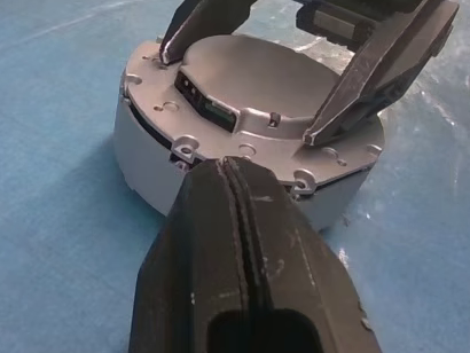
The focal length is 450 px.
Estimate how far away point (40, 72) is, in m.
0.221
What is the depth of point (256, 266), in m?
0.063
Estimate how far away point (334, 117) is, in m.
0.133
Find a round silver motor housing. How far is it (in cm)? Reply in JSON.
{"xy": [244, 95], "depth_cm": 14.3}
